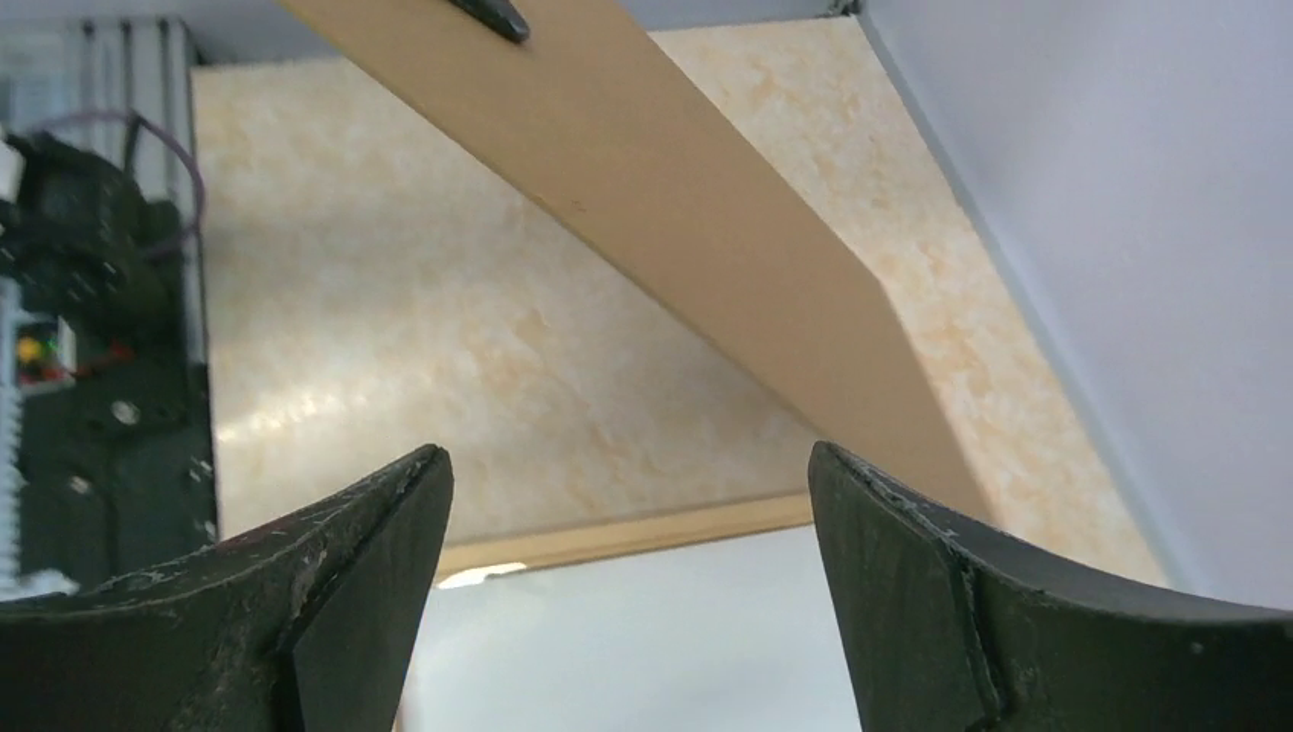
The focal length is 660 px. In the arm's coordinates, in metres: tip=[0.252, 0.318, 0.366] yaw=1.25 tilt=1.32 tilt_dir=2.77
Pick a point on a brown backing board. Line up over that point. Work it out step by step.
Brown backing board: pixel (572, 107)
Where the gripper would land: (533, 613)
Error right in the image ≈ -0.016 m (as if seen from straight overhead; perspective puts the point's pixel right of the landing spot)
Error up in the image ≈ 0.138 m
Image right, in the arm's axes = (cos(yaw), sin(yaw)) = (cos(1.25), sin(1.25)) = (0.315, 0.949)
Image up, in the arm's axes = (-sin(yaw), cos(yaw)) = (-0.949, 0.315)
Move = error right * image right + error up * image up = -0.016 * (0.315, 0.949) + 0.138 * (-0.949, 0.315) = (-0.136, 0.028) m
New position = tip + move = (0.252, 0.318) + (-0.136, 0.028) = (0.116, 0.346) m
Distance to move = sqrt((-0.136)^2 + 0.028^2) = 0.139 m
Lined up before moving (within 0.02 m)? 0.139 >= 0.02, so no
